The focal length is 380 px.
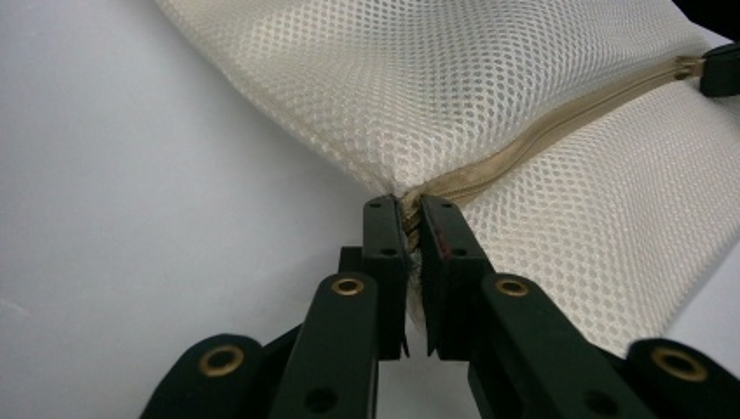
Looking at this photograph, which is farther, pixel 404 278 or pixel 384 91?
pixel 384 91

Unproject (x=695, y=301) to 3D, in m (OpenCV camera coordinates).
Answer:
(0.142, 0.040, 0.164)

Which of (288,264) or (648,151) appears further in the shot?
(648,151)

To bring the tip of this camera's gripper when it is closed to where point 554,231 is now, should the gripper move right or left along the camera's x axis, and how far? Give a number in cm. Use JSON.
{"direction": "right", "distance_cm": 5.8}

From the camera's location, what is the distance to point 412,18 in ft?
0.59

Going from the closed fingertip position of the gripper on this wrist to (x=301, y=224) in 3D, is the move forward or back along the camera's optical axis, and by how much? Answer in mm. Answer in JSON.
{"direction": "forward", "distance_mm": 40}

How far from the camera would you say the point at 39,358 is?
0.11m

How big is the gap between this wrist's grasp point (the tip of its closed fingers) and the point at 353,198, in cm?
5.6

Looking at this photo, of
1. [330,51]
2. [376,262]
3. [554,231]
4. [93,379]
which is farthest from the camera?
[330,51]

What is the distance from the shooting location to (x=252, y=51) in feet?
0.54

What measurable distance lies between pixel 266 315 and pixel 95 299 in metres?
0.06

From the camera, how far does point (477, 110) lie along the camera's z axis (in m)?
0.14

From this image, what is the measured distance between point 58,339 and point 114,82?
0.13 meters

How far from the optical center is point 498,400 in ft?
0.22

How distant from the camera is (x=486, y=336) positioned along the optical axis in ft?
0.23

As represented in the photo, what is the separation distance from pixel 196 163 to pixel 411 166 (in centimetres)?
9.9

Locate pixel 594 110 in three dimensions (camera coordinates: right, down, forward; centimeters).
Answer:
(11.0, -4.9, 18.5)

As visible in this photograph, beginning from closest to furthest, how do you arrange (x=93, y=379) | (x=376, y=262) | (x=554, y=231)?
(x=376, y=262) < (x=93, y=379) < (x=554, y=231)

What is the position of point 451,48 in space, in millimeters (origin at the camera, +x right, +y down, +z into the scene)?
(35, -70, 162)

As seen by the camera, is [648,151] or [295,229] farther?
[648,151]

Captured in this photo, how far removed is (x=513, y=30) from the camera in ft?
0.53

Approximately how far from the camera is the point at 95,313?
0.12 metres

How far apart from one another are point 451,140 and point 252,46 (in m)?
0.10

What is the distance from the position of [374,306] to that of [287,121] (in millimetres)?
100

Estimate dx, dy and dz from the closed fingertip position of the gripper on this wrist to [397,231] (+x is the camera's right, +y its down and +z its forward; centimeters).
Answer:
(-0.3, -0.2, -2.5)

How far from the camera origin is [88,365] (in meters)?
0.11

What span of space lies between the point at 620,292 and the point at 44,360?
189mm
